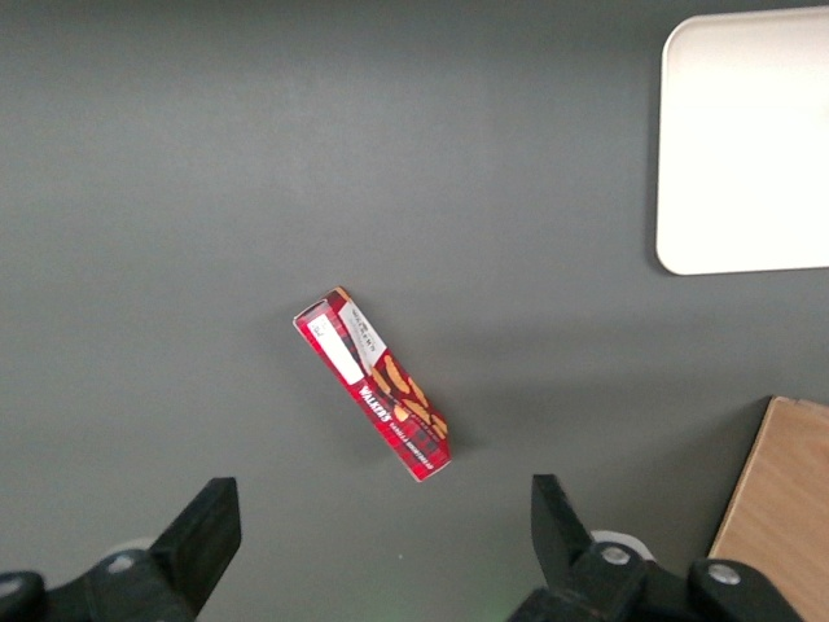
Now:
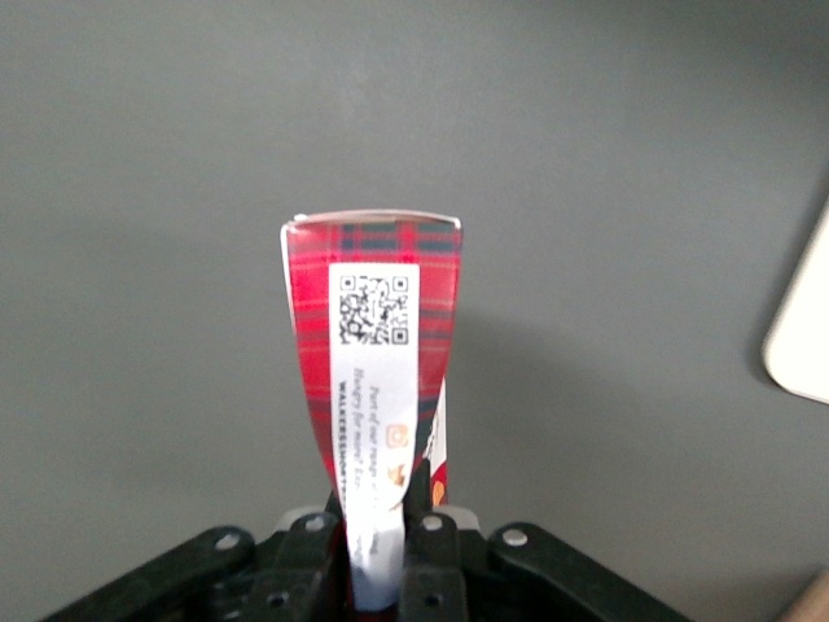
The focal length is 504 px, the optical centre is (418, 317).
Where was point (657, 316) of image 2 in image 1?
[570, 256]
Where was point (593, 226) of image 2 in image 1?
[499, 208]
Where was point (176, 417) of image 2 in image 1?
[256, 447]
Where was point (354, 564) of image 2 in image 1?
moved
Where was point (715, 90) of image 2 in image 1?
[548, 84]
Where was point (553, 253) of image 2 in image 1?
[478, 237]
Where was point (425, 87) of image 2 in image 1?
[347, 156]
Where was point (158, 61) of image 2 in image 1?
[162, 205]
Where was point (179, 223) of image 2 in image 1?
[212, 309]
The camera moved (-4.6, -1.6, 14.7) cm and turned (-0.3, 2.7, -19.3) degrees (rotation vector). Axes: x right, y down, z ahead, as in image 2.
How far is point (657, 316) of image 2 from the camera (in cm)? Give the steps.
Match in image 1: (570, 256)
Lens distortion: small
Without the rotation = (570, 256) rotated by (0.3, -2.7, 19.3) degrees = (557, 303)
Parallax in x = 557 − 657 = -100 px
Pixels from centre = 557 − 418 = 139 px
Depth = (focal length × move right − pixels from centre × move ahead) / parallax = (504 × (-4.6) − 139 × 14.7) / (-100) = (-2318.4 − 2043.3) / (-100) = -4361.7 / (-100) = 43.6 cm
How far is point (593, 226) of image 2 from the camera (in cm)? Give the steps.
Match in image 1: (499, 208)
Lens distortion: small
Without the rotation = (499, 208) rotated by (0.3, -2.7, 19.3) degrees = (507, 235)
Parallax in x = 507 − 593 = -86 px
Pixels from centre = 507 − 418 = 89 px
Depth = (focal length × move right − pixels from centre × move ahead) / parallax = (504 × (-4.6) − 89 × 14.7) / (-86) = (-2318.4 − 1308.3) / (-86) = -3626.7 / (-86) = 42.2 cm
